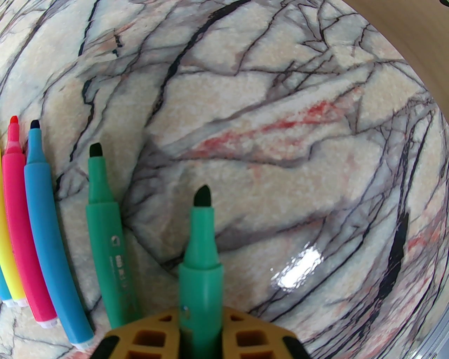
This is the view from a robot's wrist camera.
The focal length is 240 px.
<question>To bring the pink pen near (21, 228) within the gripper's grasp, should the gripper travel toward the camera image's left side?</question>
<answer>yes</answer>
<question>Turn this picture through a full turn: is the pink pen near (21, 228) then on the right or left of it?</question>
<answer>left</answer>
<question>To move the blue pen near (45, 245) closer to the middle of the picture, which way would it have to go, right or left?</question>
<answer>right</answer>
